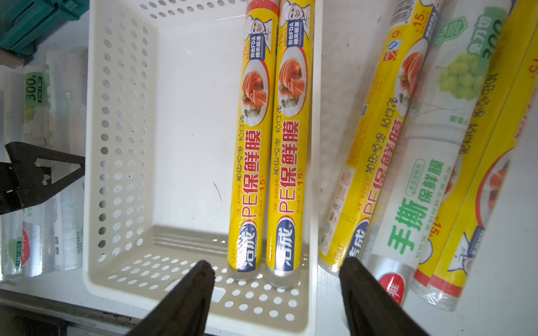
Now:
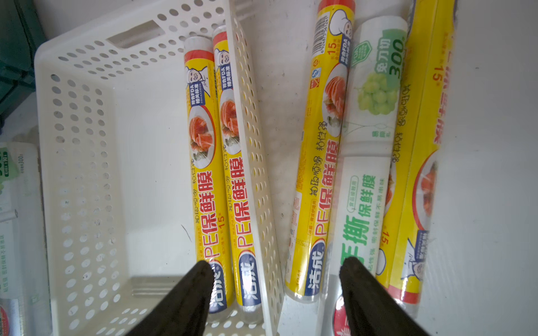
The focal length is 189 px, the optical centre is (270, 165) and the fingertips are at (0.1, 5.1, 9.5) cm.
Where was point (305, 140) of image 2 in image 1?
[368, 115]
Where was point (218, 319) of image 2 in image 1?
[245, 279]
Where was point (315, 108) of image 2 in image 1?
[387, 83]
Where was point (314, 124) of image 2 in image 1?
[383, 99]
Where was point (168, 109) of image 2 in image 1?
[216, 62]
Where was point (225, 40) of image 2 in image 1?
out of view
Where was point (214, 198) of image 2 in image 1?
[259, 159]
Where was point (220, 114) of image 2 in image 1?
[279, 73]
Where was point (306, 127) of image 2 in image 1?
[371, 102]
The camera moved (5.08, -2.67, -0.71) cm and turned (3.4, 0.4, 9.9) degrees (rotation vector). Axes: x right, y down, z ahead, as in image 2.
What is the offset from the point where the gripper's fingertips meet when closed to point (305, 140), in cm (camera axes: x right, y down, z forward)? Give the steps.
Same point in image 1: (368, 115)
Lens distortion: small
Corrected for the turn = (368, 115) rotated by (-3.4, -0.4, -9.9) degrees = (356, 111)
Shift in x = 356 - 305 = 51 px
Pixels from centre = 356 - 270 = 86 px
Depth = (focal length * move right - pixels from centre * move ahead) / shift = (189 * 5.08 - 86 * (-0.71)) / 51 = (960.12 - (-61.06)) / 51 = 1021.18 / 51 = 20.0 cm
Right of the camera = (x - centre x) * depth / focal length = (305 - 270) * 20.0 / 189 = 3.7 cm
Down from the camera = (y - centre y) * depth / focal length = (140 - 165) * 20.0 / 189 = -2.6 cm
Offset = (right, down, depth) - fingertips = (3.7, -2.6, 20.0) - (0.1, 5.1, 9.5) = (3.6, -7.7, 10.5) cm
If I closed now, would that point be between the fingertips? no
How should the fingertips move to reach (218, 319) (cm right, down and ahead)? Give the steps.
Same point in image 1: (245, 279)
Lens distortion: small
Corrected for the turn = (245, 279) rotated by (-3.4, -0.4, -9.9) degrees = (264, 298)
Shift in x = 264 - 218 = 46 px
Pixels from centre = 264 - 270 = -6 px
Depth = (focal length * move right - pixels from centre * move ahead) / shift = (189 * 5.08 - (-6) * (-0.71)) / 46 = (960.12 - 4.26) / 46 = 955.86 / 46 = 20.8 cm
Right of the camera ~ -5.8 cm
Down from the camera ~ 15.9 cm
Offset = (right, down, depth) - fingertips = (-5.8, 15.9, 20.8) - (0.1, 5.1, 9.5) = (-5.9, 10.8, 11.3) cm
If I closed now, would that point be between the fingertips? no
